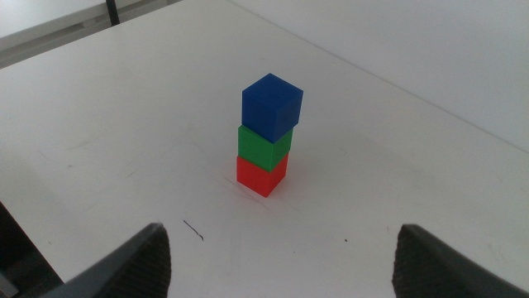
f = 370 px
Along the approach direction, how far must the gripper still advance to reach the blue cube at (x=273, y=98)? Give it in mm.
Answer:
About 307 millimeters.
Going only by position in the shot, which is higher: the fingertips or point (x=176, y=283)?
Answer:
The fingertips.
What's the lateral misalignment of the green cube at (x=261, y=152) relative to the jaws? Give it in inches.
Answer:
Left by 0.5 inches.
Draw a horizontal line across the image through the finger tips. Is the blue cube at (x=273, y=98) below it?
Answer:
No.
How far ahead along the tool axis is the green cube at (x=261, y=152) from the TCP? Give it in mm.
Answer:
About 325 millimeters.
